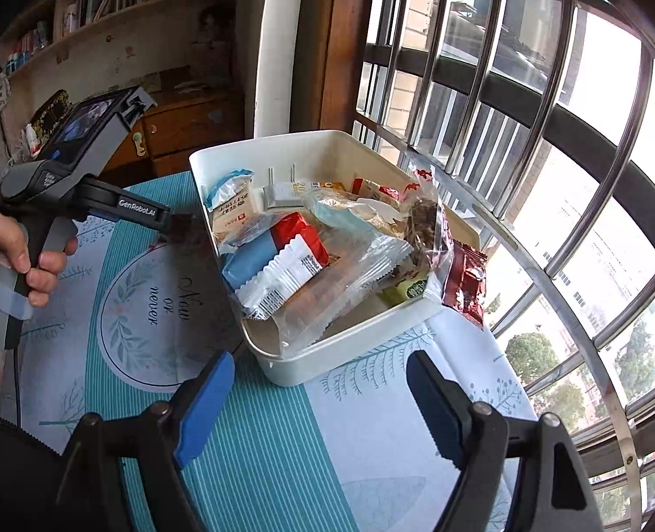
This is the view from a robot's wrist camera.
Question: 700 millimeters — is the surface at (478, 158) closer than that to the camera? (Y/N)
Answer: Y

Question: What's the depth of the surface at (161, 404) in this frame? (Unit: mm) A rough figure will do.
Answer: 67 millimeters

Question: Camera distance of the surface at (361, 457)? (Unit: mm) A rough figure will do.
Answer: 177 millimeters

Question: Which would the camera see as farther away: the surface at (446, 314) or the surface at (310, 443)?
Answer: The surface at (446, 314)

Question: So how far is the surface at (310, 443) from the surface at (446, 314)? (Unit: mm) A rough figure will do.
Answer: 203 millimeters

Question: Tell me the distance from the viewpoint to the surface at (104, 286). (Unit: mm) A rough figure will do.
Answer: 252 millimeters

